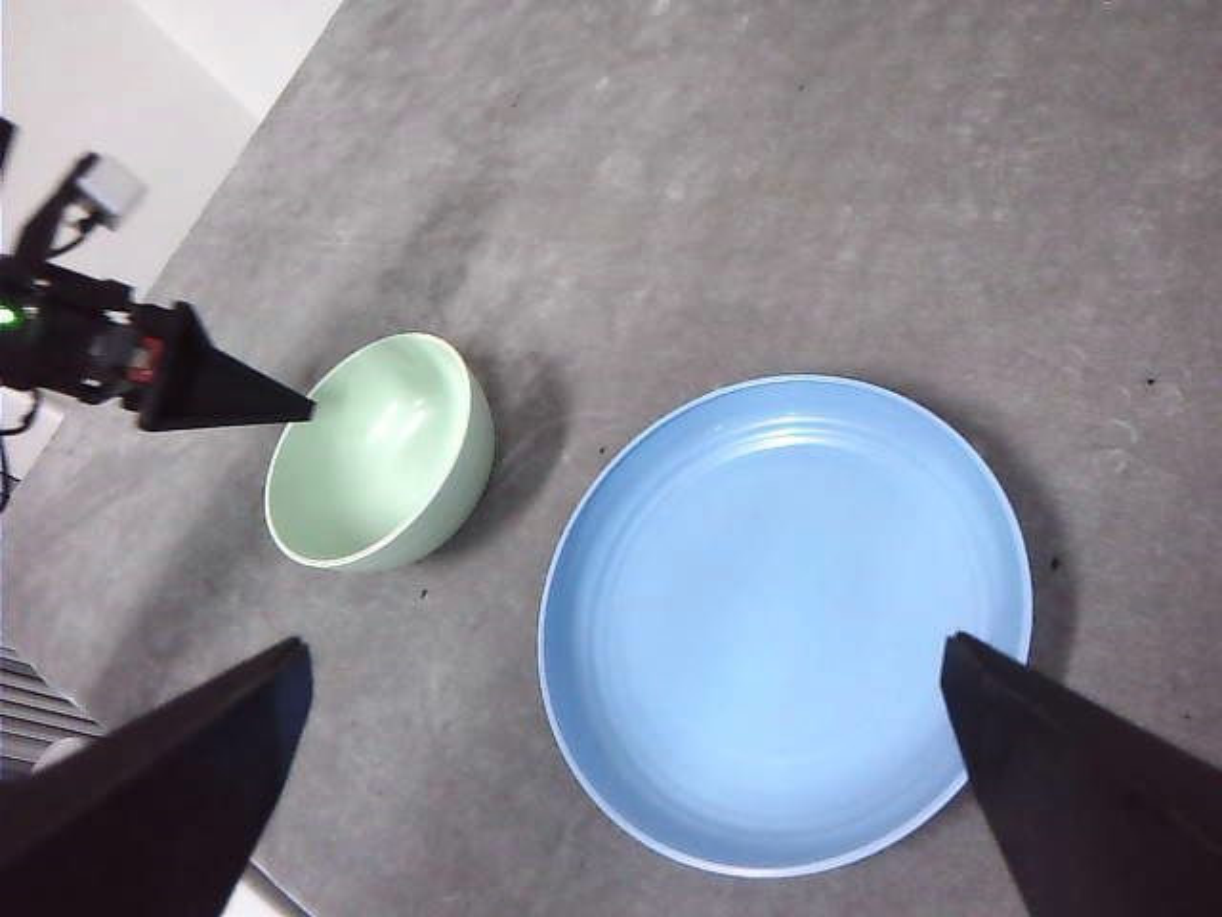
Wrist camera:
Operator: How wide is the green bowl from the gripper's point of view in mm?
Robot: 131 mm
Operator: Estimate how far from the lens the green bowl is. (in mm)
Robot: 508 mm
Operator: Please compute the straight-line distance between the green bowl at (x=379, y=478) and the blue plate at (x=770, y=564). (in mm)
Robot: 252 mm
